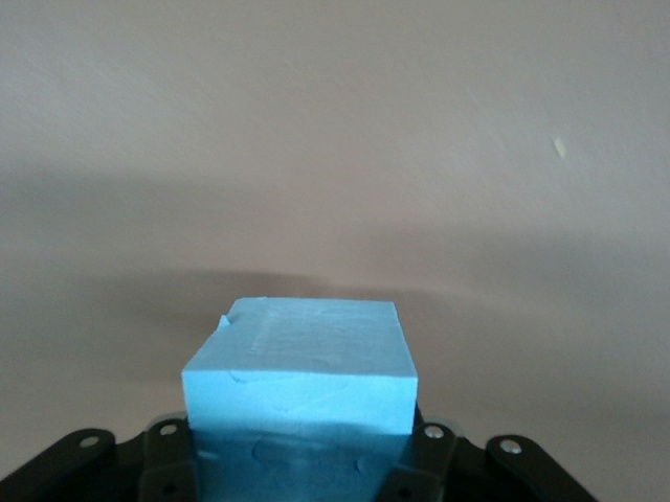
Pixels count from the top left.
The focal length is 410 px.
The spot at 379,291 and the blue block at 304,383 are 5.0 inches apart.
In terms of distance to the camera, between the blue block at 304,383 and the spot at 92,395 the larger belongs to the spot at 92,395.
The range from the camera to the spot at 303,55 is 7.9 inches.
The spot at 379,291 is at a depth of 8.8 inches.
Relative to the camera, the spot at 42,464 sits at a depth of 3.9 inches.
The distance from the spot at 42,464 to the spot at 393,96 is 7.8 inches.
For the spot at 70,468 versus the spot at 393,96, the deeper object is the spot at 393,96.
